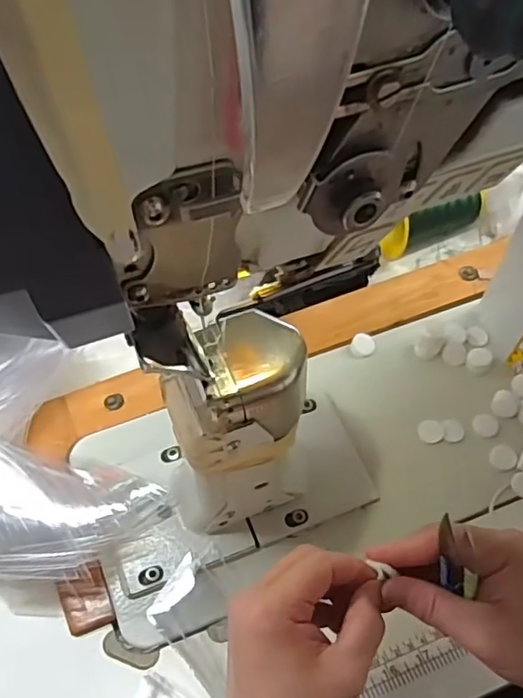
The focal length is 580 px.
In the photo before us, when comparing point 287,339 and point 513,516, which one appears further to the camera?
point 513,516

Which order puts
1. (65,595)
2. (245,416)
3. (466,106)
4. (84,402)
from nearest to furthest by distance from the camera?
(466,106), (245,416), (65,595), (84,402)

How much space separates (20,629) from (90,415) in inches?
6.82

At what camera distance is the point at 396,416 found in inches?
18.64

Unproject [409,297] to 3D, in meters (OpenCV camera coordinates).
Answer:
(0.135, -0.040, 0.546)

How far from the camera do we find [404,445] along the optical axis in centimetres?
45.7

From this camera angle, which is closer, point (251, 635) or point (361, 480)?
point (251, 635)

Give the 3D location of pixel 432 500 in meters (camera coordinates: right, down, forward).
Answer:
(0.132, 0.119, 0.430)

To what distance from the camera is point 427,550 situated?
289 mm

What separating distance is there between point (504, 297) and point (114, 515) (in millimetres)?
348

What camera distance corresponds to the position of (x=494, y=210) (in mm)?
615

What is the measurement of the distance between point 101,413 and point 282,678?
0.29 metres

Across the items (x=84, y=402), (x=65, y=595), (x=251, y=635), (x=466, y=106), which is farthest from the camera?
(x=84, y=402)

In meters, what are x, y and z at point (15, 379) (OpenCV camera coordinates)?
(-0.186, 0.029, 0.456)

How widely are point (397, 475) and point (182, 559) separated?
6.97 inches

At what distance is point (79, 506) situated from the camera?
396 mm

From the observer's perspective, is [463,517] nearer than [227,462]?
No

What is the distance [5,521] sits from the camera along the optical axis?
1.241ft

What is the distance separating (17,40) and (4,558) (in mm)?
347

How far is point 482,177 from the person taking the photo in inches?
8.64

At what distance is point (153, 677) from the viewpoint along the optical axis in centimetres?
36.0

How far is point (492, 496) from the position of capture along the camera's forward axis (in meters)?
0.43

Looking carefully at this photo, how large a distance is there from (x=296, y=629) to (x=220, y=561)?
0.479 ft
